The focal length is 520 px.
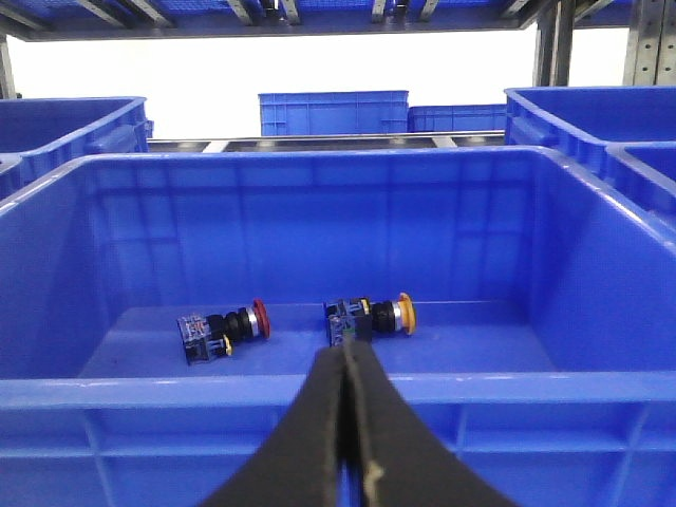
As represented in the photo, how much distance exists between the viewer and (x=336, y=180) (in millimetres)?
478

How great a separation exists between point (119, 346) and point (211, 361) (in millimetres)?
91

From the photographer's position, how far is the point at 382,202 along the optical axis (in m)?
0.487

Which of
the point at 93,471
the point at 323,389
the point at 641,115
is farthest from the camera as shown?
the point at 641,115

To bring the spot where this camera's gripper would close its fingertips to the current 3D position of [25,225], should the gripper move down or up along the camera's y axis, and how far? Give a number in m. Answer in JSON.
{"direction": "up", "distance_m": 0.043}

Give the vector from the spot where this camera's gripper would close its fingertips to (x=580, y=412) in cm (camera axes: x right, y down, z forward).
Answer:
(8.8, 3.1, 7.7)

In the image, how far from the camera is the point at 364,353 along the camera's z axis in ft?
0.357

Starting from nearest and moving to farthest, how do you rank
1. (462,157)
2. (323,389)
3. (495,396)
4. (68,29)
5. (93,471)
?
1. (323,389)
2. (495,396)
3. (93,471)
4. (462,157)
5. (68,29)

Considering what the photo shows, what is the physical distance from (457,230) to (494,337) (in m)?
0.104

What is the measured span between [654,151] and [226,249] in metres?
0.405

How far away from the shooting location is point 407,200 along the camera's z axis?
1.593 ft

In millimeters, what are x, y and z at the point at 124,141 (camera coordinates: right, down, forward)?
(-273, -130, 679)

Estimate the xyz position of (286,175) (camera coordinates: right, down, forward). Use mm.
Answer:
(-44, -60, 476)

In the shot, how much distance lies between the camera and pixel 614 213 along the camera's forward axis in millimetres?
350

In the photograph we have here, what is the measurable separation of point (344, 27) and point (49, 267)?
1.906 meters

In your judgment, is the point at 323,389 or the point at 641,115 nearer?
the point at 323,389

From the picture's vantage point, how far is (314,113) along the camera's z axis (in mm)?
1509

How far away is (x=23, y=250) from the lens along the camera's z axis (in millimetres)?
373

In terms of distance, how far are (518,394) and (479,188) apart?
1.056 feet

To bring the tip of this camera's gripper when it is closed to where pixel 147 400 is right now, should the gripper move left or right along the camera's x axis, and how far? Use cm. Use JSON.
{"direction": "left", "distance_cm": 6.9}

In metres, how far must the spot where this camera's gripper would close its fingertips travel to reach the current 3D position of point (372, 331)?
0.379

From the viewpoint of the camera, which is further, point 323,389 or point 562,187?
point 562,187

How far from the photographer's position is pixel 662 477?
21.0 cm

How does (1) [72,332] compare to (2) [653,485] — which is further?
(1) [72,332]

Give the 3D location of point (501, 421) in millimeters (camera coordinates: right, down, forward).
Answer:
(63, 68, 197)

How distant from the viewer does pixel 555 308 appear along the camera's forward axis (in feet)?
1.441

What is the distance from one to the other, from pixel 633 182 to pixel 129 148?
58.7cm
